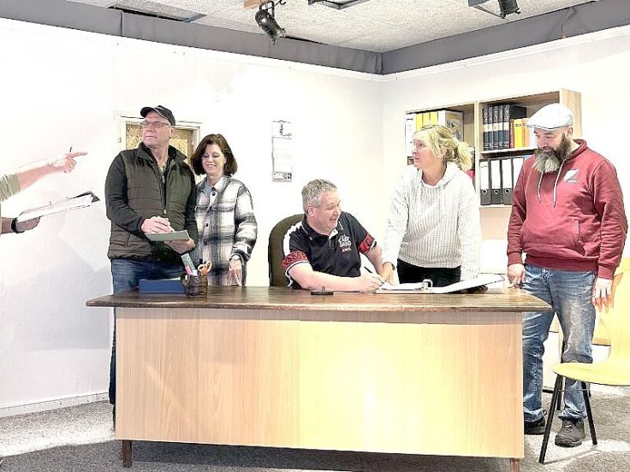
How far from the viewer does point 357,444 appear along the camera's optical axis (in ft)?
10.8

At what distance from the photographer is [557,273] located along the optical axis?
3.81m

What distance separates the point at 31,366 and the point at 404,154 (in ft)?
10.9

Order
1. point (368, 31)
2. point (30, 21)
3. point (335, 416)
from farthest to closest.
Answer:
point (368, 31) > point (30, 21) > point (335, 416)

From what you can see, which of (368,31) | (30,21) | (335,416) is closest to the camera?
(335,416)

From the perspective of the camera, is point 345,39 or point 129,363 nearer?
point 129,363

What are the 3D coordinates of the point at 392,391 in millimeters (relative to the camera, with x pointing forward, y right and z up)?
(3259, 326, -654)

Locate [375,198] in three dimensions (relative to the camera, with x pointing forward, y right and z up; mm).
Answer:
(6533, 509, 314)

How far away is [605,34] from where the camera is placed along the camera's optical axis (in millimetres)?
5115

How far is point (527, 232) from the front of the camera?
3.92 metres

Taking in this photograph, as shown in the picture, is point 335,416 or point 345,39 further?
point 345,39

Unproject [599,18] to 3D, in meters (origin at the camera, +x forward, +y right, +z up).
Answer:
(5.20, 1.91, 1.46)

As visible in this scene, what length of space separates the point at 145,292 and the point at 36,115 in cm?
167

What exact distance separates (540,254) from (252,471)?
1748 millimetres

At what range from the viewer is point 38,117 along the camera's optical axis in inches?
184

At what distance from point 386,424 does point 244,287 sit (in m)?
1.13

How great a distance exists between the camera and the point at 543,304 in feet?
10.2

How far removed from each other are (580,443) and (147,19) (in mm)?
3758

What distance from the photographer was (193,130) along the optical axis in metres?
5.42

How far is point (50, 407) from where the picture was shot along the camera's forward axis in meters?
4.73

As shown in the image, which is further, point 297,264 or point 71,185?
point 71,185

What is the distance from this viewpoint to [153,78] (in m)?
5.17

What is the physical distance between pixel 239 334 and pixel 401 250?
3.60 ft
